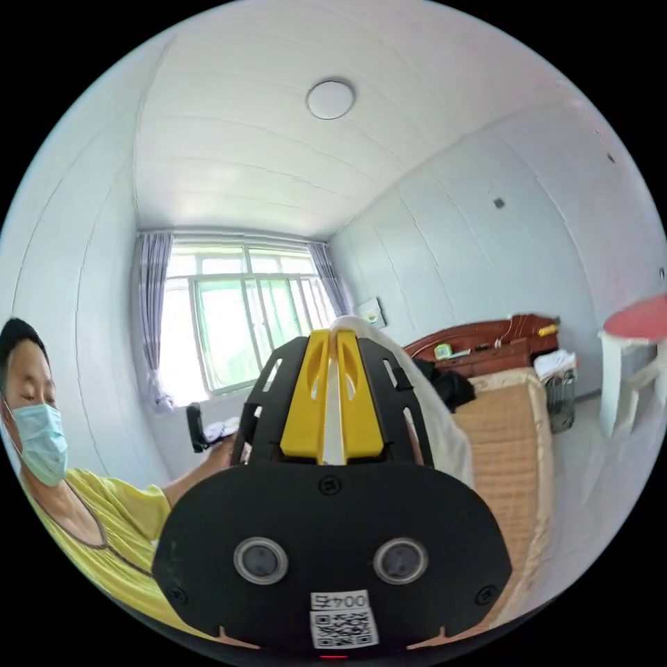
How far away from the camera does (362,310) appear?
285.6 cm

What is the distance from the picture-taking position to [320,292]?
309.2 cm

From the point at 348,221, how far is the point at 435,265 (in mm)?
1656

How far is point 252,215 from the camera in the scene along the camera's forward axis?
7.059 ft

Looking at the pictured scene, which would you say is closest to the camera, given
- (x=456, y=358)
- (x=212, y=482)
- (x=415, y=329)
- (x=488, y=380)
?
(x=212, y=482)

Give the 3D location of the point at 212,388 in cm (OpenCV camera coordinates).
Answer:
(-128.4, 49.9, 178.1)

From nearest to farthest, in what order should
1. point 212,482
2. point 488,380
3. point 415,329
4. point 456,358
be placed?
point 212,482
point 488,380
point 456,358
point 415,329

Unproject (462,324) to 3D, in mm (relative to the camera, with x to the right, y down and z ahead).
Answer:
(1337, -163, 1785)

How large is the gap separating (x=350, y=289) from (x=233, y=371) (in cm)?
205.3

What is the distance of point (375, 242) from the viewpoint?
2531 millimetres

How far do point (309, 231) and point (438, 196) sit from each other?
78.25 inches

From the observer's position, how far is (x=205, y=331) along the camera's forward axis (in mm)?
1944

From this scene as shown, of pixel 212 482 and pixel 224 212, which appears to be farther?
pixel 224 212

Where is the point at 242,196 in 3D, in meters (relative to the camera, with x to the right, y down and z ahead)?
(-1.084, -1.692, 1.792)

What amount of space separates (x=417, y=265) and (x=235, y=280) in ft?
7.583

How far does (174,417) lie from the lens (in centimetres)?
143.9

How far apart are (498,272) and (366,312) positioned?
5.882 ft

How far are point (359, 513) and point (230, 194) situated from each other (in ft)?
8.717

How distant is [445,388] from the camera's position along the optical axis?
1.459 metres

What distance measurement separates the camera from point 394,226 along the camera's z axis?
7.382 feet

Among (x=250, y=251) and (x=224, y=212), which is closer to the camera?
(x=224, y=212)

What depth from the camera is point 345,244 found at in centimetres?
294.0
